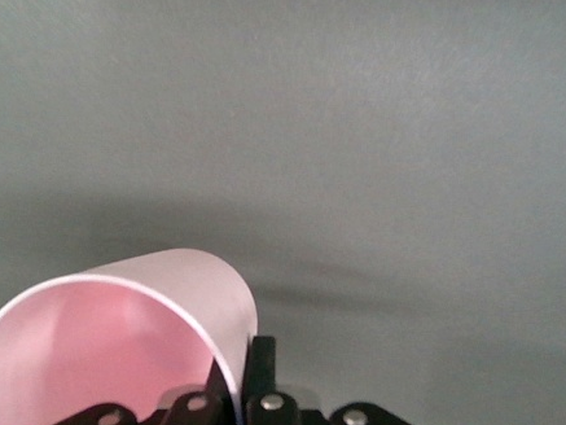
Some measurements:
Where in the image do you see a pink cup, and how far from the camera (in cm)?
(110, 350), 20.1 cm
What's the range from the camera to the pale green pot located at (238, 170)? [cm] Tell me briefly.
I can't answer that: there isn't a pale green pot in the photo.
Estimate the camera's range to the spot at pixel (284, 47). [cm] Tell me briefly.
That's 25.5 cm.
